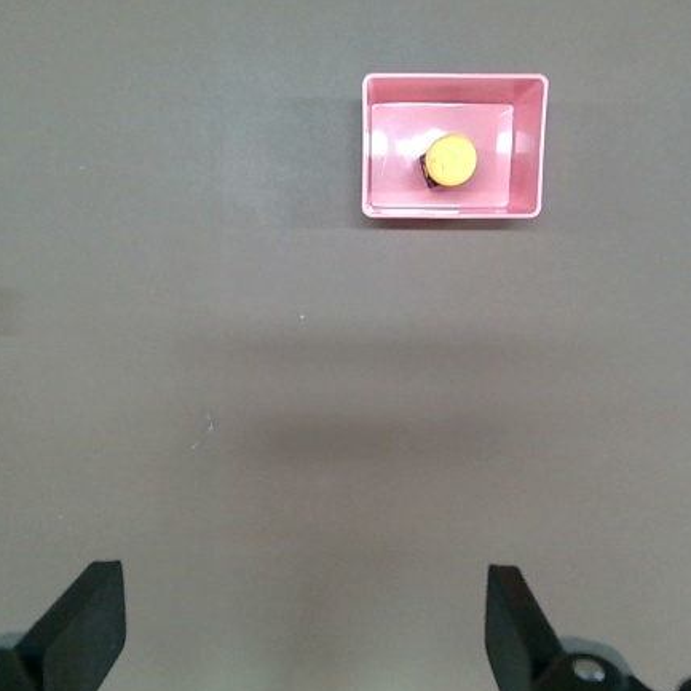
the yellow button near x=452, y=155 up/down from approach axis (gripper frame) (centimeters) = 17.7 up
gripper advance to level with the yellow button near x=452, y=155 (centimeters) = 32.9
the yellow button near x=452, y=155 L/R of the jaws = right
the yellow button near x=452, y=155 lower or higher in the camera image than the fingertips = higher
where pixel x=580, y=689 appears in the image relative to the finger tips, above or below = below
